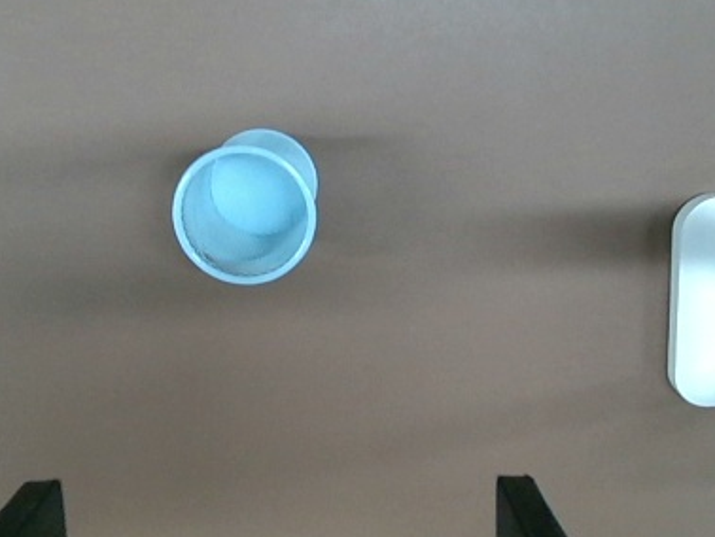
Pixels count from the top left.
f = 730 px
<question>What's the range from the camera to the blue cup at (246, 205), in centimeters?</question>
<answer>~53.5 cm.</answer>
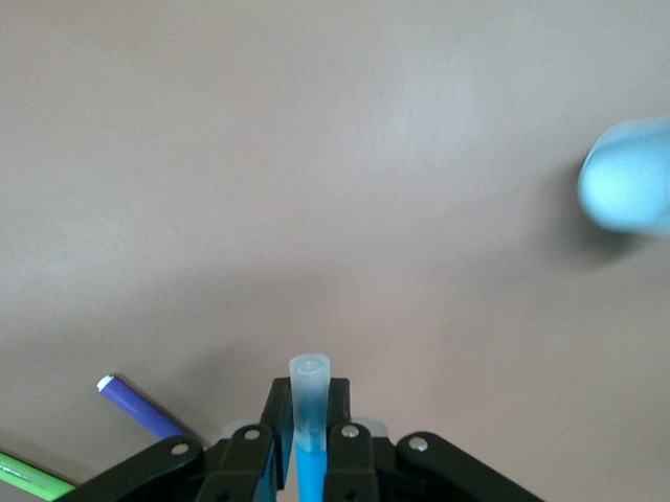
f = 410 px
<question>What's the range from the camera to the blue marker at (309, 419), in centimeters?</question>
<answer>~14.8 cm.</answer>
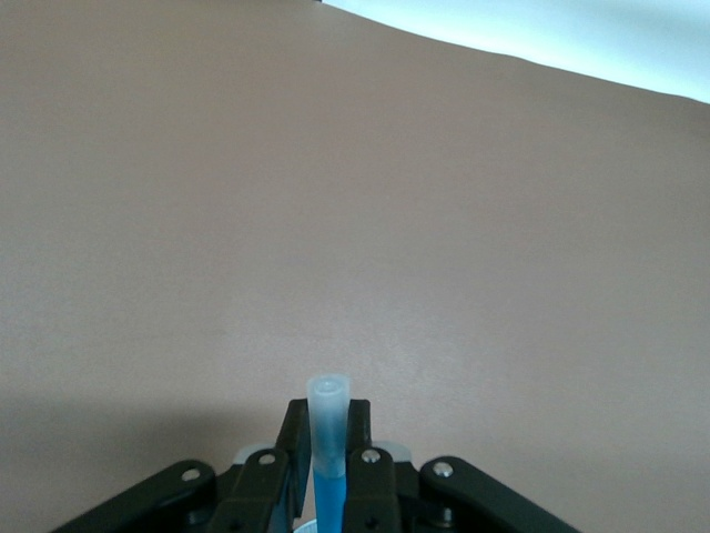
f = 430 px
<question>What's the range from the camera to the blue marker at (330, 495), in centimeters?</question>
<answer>~15.2 cm.</answer>
